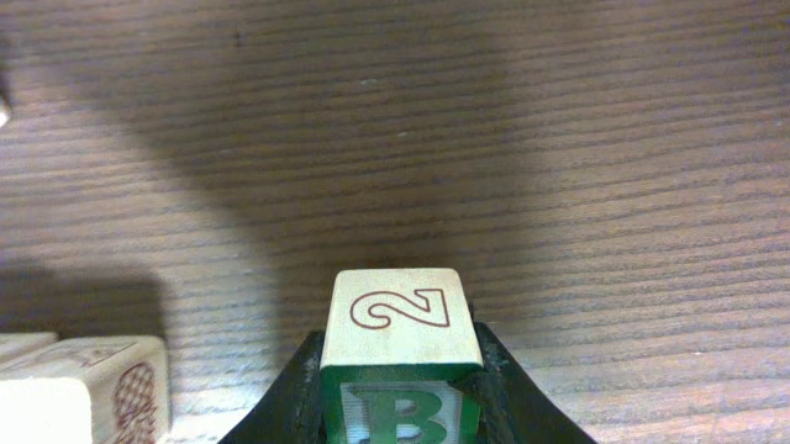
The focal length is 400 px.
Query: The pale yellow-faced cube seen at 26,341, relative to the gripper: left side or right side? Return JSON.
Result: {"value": "left"}
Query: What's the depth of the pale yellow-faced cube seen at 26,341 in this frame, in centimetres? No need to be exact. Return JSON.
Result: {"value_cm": 10}
